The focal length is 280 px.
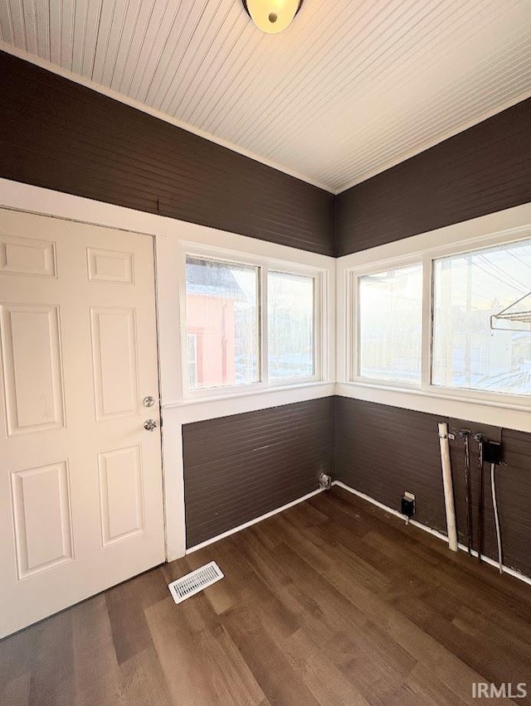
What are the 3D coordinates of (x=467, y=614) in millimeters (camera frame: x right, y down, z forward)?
(1057, 1370, 1473)

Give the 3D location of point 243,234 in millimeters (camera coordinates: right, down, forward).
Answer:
(-164, -889, 2102)

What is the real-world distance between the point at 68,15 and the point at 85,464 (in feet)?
6.89

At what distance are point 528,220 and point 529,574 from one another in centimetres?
208

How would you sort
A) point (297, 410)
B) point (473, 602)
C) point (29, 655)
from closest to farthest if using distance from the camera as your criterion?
1. point (29, 655)
2. point (473, 602)
3. point (297, 410)

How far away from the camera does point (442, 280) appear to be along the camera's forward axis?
2.06 meters

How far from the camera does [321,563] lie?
72.1 inches

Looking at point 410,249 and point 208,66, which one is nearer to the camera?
point 208,66

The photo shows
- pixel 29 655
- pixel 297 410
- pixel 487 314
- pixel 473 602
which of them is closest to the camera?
pixel 29 655

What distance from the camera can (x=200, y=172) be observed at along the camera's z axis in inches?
74.9

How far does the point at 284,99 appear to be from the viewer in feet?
5.40

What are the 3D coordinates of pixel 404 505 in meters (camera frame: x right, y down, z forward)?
(1.09, 1.20, 2.20)

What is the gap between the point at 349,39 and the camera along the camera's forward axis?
130cm

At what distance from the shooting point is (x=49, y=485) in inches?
57.9

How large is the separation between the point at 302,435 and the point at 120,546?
154 cm

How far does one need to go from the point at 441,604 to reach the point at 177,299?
2.32 meters

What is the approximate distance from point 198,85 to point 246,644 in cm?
288

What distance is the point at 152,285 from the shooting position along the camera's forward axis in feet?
5.65

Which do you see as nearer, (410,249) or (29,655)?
(29,655)

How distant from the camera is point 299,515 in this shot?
7.64 ft

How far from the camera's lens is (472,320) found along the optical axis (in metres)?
1.92

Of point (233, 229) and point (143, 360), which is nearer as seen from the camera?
point (143, 360)

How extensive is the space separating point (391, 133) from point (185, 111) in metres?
1.37
